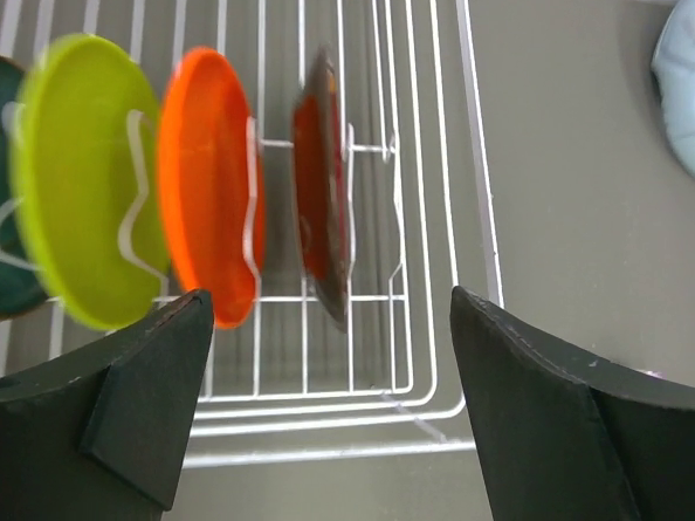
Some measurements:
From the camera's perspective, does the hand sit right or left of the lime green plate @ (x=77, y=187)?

right

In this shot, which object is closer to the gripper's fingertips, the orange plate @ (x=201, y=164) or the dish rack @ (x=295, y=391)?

orange plate

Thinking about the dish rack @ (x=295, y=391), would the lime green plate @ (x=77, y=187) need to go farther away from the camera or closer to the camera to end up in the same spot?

farther

